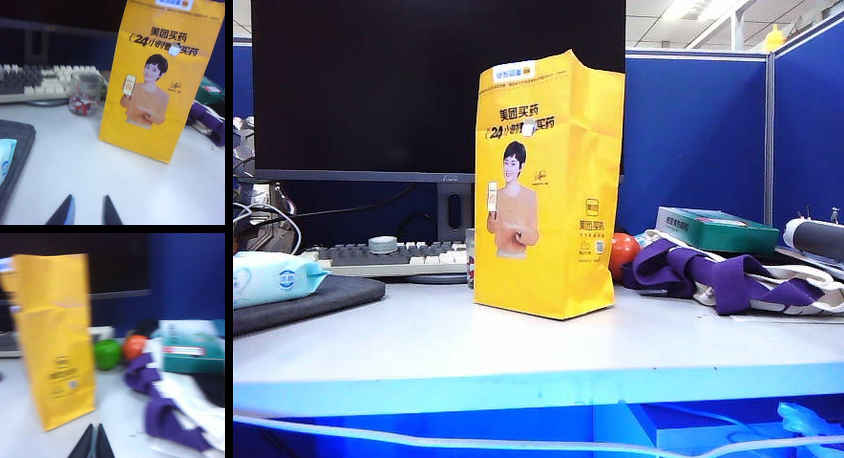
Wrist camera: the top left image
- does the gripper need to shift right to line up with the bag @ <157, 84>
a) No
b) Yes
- b)
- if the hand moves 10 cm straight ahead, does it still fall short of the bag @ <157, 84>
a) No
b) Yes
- b)
